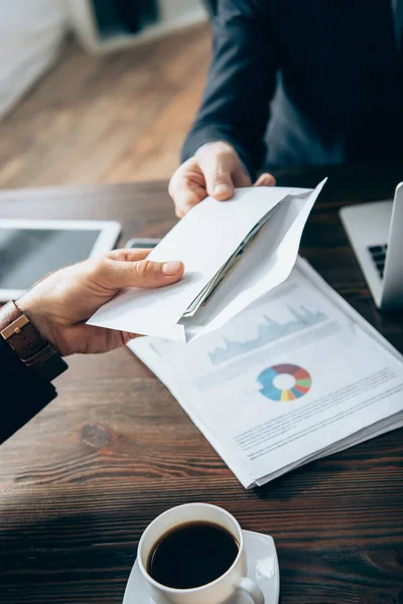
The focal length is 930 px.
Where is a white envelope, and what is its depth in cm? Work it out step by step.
Location: (210, 257)
Edges: (119, 329), (324, 180)
Apparent span = sqrt((324 - 119)^2 + (329 - 180)^2) = 253 px
True span ≈ 23.4 cm
Depth = focal length * true span / apparent span = 930 * 23.4 / 253 = 86.0 cm
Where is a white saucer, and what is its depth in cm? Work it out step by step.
Location: (256, 573)
Edges: (125, 591), (276, 563)
Apparent span = sqrt((276 - 125)^2 + (591 - 563)^2) = 154 px
True span ≈ 11.9 cm
Depth = focal length * true span / apparent span = 930 * 11.9 / 154 = 71.9 cm
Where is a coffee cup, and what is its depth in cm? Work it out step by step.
Location: (195, 557)
Edges: (140, 539), (262, 593)
Apparent span = sqrt((262 - 140)^2 + (593 - 539)^2) = 133 px
True span ≈ 10.0 cm
Depth = focal length * true span / apparent span = 930 * 10.0 / 133 = 69.9 cm
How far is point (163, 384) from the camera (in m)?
0.894
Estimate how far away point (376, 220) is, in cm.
105.4
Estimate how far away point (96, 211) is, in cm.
116.1
